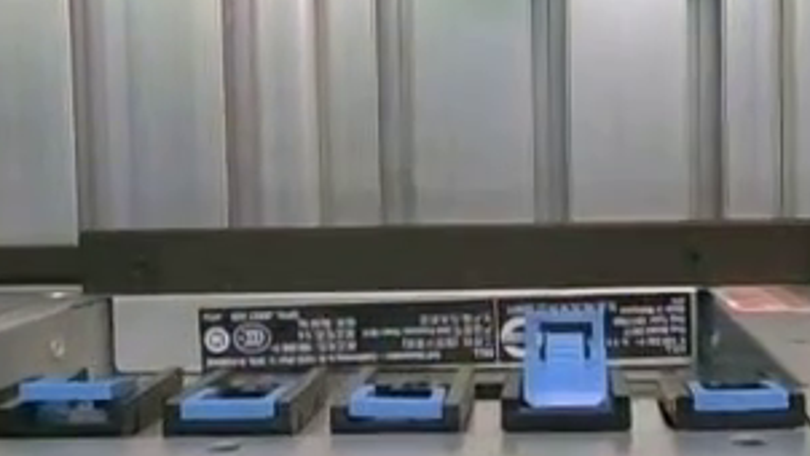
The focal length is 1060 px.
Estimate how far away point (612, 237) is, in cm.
25.6
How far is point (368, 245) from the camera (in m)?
0.26
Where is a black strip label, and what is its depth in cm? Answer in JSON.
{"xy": [344, 333], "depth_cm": 25.8}
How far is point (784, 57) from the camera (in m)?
0.27
